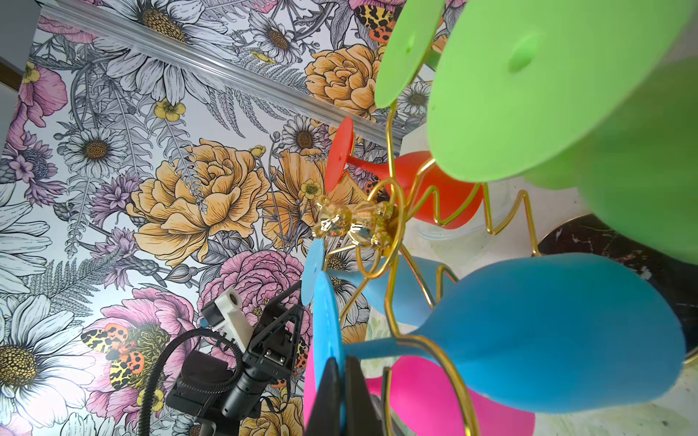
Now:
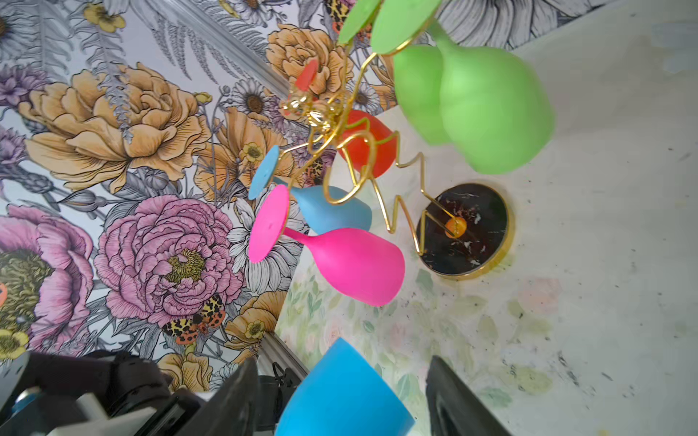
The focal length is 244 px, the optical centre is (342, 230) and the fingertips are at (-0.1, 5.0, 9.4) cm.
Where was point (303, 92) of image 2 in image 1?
[335, 207]
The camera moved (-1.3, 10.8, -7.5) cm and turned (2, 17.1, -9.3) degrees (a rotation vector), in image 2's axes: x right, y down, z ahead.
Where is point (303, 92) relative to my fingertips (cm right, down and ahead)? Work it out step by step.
Match in image 1: (335, 207)
Lens distortion: small
With the camera's turn undone = (335, 207) rotated by (-2, -17.1, 9.3) degrees = (263, 208)
Parallax in y = 208 − 92 = 116 px
Pixels from centre = 208 − 230 = -22 px
Depth = (focal length × move down − pixels from centre × move ahead) ÷ parallax = (244 × 10.8 − (-22) × (-7.5)) ÷ 116 = (2635.2 − 165) ÷ 116 = 2470.2 ÷ 116 = 21.3 cm
Right of the camera ≈ -3.4 cm
Down from the camera ≈ -11.2 cm
From the fingertips = (right, down, depth) − fingertips = (-3.4, -11.2, 21.3) − (-0.1, 5.0, 9.4) = (-3.3, -16.2, 11.9) cm
Between the fingers? no
